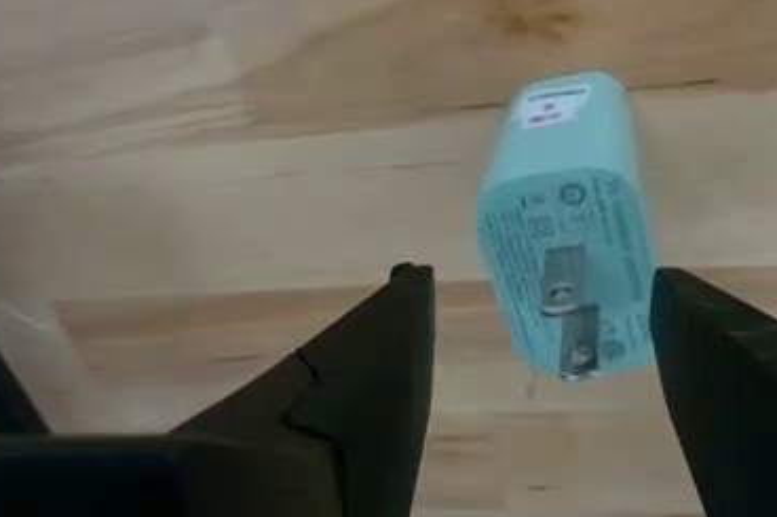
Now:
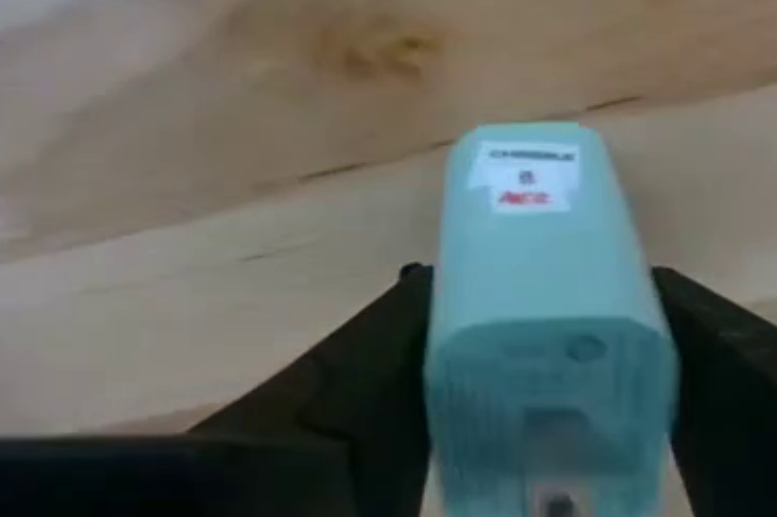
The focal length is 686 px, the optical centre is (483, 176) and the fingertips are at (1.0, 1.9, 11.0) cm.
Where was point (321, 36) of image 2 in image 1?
[496, 3]
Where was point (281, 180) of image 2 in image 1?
[445, 106]
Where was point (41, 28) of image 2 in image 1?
out of view
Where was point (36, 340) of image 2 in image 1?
[229, 211]
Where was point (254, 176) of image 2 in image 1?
[424, 100]
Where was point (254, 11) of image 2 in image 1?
out of view
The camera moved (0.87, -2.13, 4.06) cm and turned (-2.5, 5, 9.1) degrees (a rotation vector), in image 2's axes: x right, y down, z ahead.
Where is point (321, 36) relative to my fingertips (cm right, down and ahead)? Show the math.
Match in image 1: (496, 3)
Lens distortion: small
Corrected for the turn = (496, 3) rotated by (2.5, -5, -9.1) degrees = (406, -25)
Parallax in x = 406 - 321 = 85 px
Pixels from centre = 406 - 483 = -77 px
Depth = (focal length · move right - pixels from centre · move ahead) / parallax = (686 · 0.87 - (-77) · 4.06) / 85 = (596.82 - (-312.62)) / 85 = 909.44 / 85 = 10.7 cm
Right of the camera = (x - centre x) · depth / focal length = (321 - 483) · 10.7 / 686 = -2.5 cm
Down from the camera = (y - centre y) · depth / focal length = (36 - 176) · 10.7 / 686 = -2.2 cm
From the fingertips = (right, down, depth) - fingertips = (-2.5, -2.2, 10.7) - (1.0, 1.9, 11.0) = (-3.5, -4.1, -0.3) cm
Would closing now pinch that exact spot? no
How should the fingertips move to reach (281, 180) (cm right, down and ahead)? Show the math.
Match in image 1: (445, 106)
Lens distortion: small
Corrected for the turn = (445, 106) rotated by (2.5, -5, -9.1) degrees = (371, 87)
Parallax in y = 87 - 180 = -93 px
Pixels from centre = 87 - 176 = -89 px
Depth = (focal length · move down - pixels from centre · move ahead) / parallax = (686 · (-2.13) - (-89) · 4.06) / (-93) = (-1461.18 - (-361.34)) / (-93) = -1099.84 / (-93) = 11.8 cm
Right of the camera = (x - centre x) · depth / focal length = (281 - 483) · 11.8 / 686 = -3.5 cm
Down from the camera = (y - centre y) · depth / focal length = (180 - 176) · 11.8 / 686 = 0.1 cm
From the fingertips = (right, down, depth) - fingertips = (-3.5, 0.1, 11.8) - (1.0, 1.9, 11.0) = (-4.5, -1.8, 0.8) cm
Would closing now pinch that exact spot? maybe
